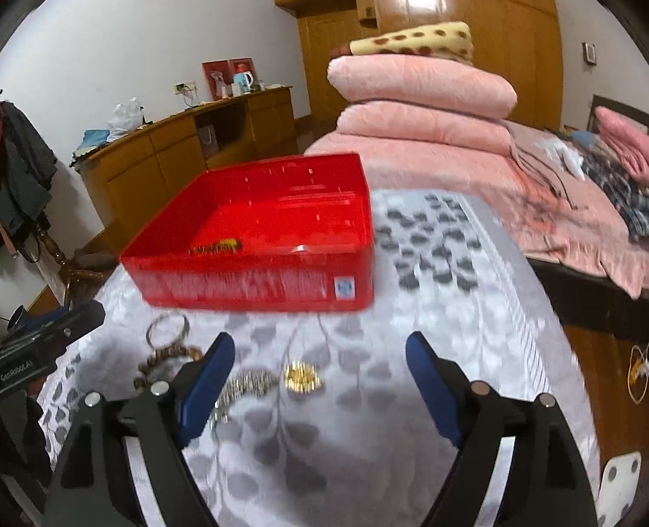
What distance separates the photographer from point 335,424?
0.470 ft

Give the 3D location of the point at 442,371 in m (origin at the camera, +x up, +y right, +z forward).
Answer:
(-0.038, 0.042, 0.079)

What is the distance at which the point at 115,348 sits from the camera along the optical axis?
0.641ft

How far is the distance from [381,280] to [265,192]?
0.241m

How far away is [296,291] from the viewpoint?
0.200 m

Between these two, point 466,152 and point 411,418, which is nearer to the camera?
point 411,418

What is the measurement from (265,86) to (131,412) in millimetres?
2857

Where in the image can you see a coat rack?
[67,271]

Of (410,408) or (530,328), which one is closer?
(410,408)

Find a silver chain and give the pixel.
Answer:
(243, 384)

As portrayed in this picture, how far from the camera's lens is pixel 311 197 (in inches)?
15.08

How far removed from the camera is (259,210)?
0.377 m

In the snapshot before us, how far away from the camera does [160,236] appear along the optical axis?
0.269 m

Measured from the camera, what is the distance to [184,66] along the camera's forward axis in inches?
60.39

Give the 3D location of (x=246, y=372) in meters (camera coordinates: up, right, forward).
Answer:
(-0.082, -0.058, 0.178)

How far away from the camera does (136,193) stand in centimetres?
120.3

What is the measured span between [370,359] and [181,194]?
12.34 inches

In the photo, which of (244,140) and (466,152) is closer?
(466,152)

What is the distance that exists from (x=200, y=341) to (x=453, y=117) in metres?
0.887
